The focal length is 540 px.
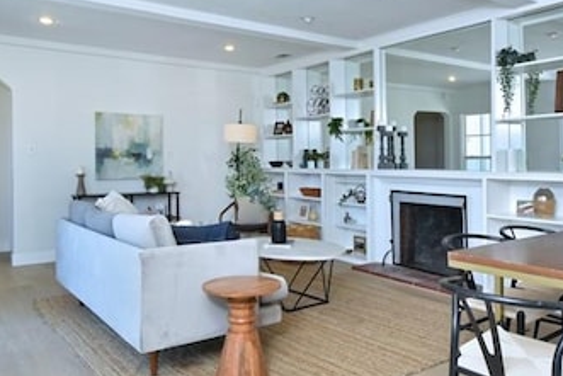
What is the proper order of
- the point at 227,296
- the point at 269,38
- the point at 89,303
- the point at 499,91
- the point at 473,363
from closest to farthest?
the point at 473,363
the point at 227,296
the point at 89,303
the point at 499,91
the point at 269,38

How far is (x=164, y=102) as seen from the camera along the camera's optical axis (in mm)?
7096

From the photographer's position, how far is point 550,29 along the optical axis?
4.62m

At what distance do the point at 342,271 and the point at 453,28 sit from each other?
2665mm

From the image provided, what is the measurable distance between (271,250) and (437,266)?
6.06 feet

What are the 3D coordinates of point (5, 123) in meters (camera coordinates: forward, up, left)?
(7.09, 0.82, 3.44)

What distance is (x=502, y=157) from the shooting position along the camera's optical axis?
4.61m

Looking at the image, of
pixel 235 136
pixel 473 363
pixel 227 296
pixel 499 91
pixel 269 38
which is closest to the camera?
pixel 473 363

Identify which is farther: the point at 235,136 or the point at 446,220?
the point at 235,136

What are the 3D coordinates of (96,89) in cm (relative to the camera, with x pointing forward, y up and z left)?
(666, 119, 220)

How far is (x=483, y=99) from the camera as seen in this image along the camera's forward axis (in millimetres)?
6425

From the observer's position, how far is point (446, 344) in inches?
134

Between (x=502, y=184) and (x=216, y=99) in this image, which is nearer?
(x=502, y=184)

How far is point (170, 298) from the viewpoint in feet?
9.99

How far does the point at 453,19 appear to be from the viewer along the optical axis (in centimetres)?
486

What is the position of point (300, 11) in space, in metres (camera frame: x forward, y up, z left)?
(4.78, 1.58, -0.18)

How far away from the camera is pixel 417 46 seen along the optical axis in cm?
572

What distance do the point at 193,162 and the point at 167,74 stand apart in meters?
1.20

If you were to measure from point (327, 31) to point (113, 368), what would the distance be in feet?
12.5

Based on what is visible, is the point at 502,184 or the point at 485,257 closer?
the point at 485,257

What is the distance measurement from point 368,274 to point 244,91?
3.50 metres

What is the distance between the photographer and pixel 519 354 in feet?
6.53

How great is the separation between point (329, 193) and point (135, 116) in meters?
2.60
